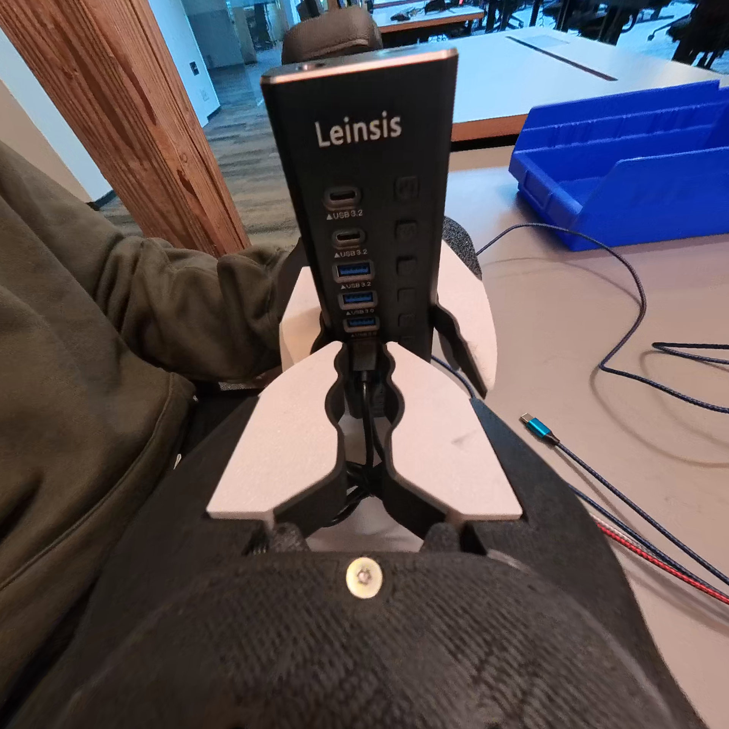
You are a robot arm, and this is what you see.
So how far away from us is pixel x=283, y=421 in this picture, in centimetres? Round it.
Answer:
About 9 centimetres.
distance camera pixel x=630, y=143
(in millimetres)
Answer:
About 450 millimetres.
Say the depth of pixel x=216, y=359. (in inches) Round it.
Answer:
About 12 inches.
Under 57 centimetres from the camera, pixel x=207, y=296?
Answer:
Yes.
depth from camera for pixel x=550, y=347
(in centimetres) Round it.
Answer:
About 29 centimetres.
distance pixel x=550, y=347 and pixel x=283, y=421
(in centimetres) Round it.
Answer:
About 29 centimetres.
